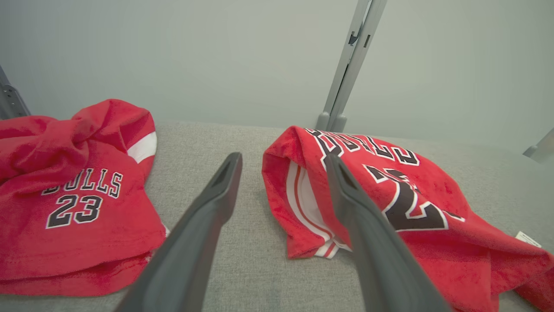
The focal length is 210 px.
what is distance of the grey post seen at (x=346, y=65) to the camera 25.9 inches
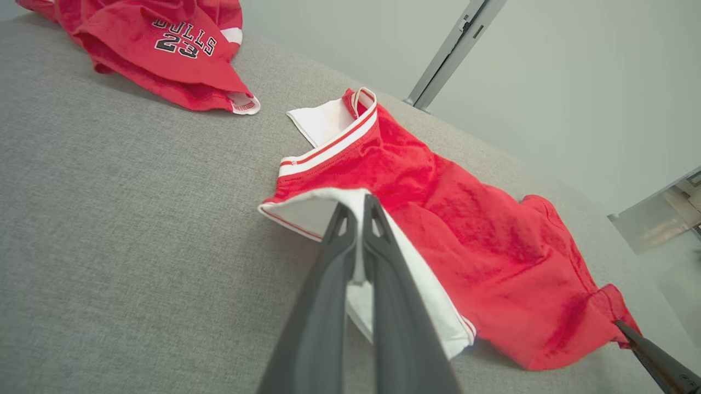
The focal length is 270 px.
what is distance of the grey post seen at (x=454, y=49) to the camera 28.9 inches
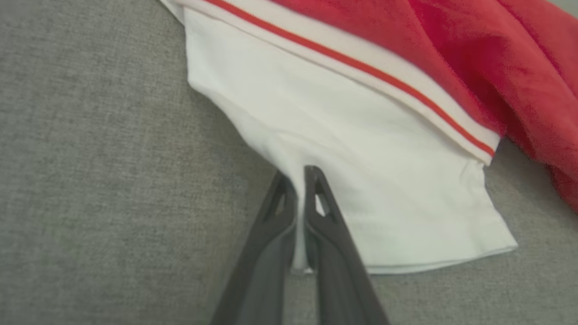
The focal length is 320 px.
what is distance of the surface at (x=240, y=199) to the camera 4.5 inches
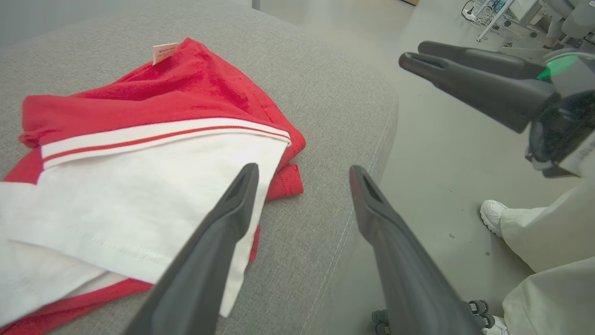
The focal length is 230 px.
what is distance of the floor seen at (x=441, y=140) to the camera 37.2 inches
